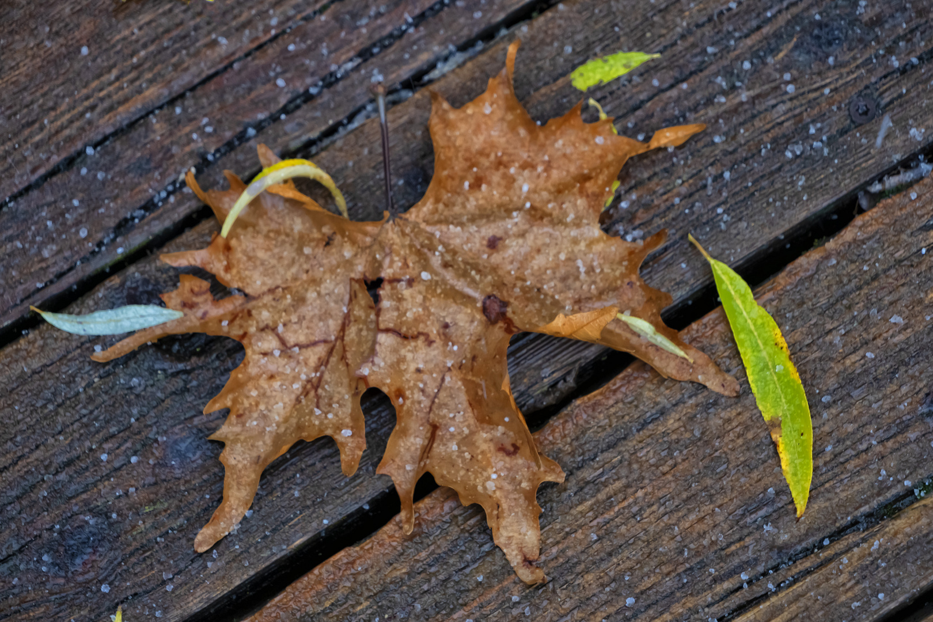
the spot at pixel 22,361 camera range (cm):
28.1
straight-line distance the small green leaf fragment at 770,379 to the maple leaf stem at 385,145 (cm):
16.3
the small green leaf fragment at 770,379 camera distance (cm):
27.3
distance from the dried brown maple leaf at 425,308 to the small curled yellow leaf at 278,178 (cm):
6.7
